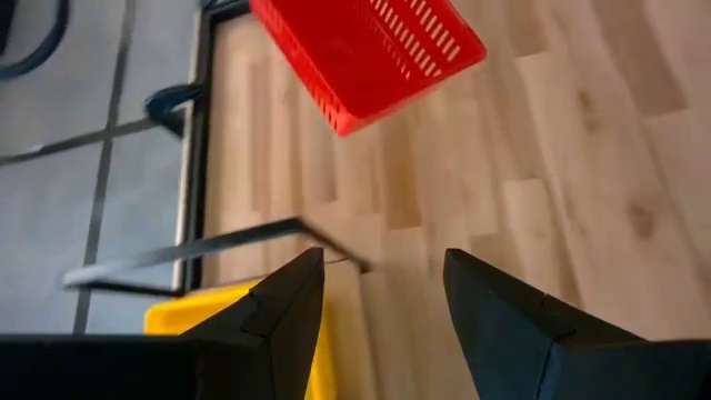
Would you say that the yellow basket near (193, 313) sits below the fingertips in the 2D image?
yes
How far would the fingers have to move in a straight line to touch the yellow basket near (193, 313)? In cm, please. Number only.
27.2
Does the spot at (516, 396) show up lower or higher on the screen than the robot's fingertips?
lower
